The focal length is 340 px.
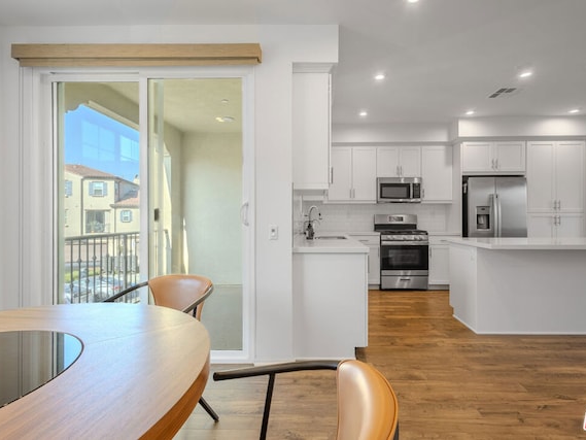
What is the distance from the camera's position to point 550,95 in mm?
4234

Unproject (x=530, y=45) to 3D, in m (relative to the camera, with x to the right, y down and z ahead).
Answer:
(2.12, -1.55, 3.00)

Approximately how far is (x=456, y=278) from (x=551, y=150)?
314cm

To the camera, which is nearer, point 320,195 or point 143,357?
point 143,357

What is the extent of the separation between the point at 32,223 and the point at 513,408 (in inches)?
142

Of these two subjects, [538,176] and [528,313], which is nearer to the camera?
[528,313]

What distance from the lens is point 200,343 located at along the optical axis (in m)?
1.05

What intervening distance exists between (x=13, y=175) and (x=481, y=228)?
5758 millimetres

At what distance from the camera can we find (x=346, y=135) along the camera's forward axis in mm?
5697

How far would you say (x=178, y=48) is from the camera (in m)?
2.59

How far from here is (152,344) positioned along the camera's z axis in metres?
1.04

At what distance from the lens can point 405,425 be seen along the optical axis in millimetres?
1857

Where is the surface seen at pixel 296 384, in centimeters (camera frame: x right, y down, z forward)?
(2, 113, 235)

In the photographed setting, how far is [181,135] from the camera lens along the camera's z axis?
9.18 ft

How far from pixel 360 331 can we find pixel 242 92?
6.89 ft

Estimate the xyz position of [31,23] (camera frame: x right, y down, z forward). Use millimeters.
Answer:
(-1991, -1499, 2682)

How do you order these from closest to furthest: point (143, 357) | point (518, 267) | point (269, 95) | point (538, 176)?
point (143, 357) → point (269, 95) → point (518, 267) → point (538, 176)

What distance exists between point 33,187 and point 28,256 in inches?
21.4

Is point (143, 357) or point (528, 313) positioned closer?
point (143, 357)

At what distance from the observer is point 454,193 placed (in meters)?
5.57

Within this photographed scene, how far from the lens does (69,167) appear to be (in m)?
2.88

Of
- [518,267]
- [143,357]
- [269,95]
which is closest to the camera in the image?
[143,357]

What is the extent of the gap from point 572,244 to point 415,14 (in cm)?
246
